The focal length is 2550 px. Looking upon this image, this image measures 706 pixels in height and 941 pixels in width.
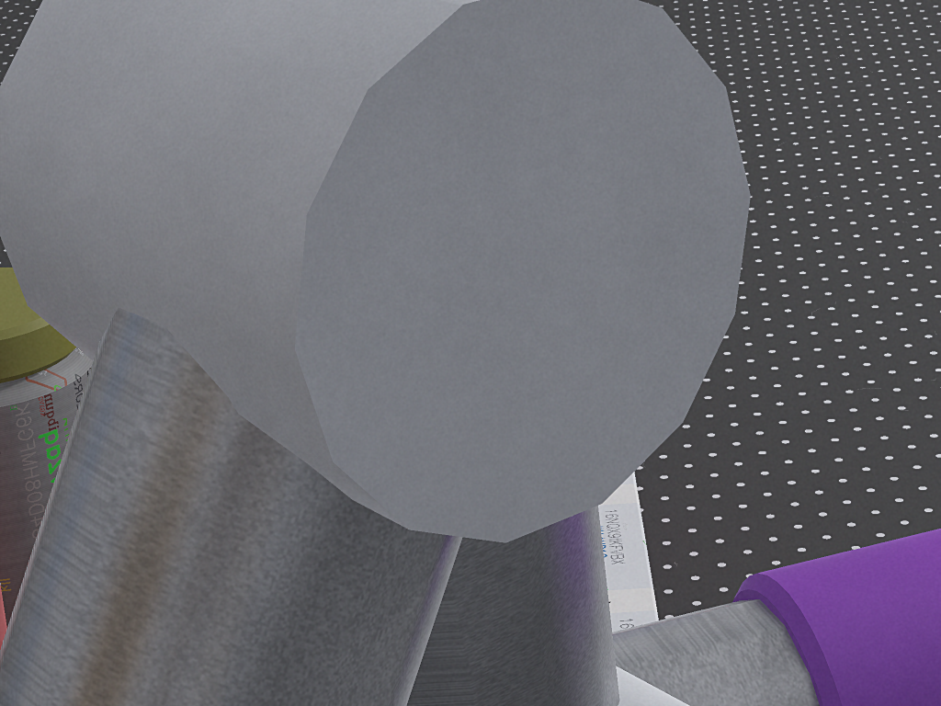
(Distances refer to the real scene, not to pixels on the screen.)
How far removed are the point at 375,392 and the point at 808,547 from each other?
0.51 m

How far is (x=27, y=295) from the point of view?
0.41 meters

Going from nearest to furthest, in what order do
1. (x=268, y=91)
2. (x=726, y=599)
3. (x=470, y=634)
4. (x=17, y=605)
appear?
(x=268, y=91) < (x=17, y=605) < (x=470, y=634) < (x=726, y=599)

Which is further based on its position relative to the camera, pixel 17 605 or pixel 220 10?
pixel 17 605

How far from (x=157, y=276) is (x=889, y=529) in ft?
1.72

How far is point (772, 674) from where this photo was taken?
21.74 inches

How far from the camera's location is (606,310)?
0.37 meters

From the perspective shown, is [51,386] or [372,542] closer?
[372,542]

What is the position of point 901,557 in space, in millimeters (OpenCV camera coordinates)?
(97, 46, 574)

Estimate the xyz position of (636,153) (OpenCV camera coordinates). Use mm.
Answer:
(24, -29, 363)

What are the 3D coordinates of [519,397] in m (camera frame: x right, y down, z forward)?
(0.007, 0.006, 0.362)

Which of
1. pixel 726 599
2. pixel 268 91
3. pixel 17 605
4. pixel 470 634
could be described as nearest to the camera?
pixel 268 91

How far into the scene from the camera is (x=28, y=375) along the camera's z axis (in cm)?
69.9

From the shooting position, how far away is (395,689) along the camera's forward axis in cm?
38.4

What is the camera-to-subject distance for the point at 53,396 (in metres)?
0.70

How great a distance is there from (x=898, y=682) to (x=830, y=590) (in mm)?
27

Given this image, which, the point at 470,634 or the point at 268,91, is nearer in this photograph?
the point at 268,91

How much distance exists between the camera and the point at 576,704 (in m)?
0.48

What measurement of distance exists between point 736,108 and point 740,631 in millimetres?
786

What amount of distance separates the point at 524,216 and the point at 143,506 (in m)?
0.07

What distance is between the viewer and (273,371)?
34.5 centimetres

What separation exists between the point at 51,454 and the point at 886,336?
0.42 metres

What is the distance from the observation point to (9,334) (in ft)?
2.27
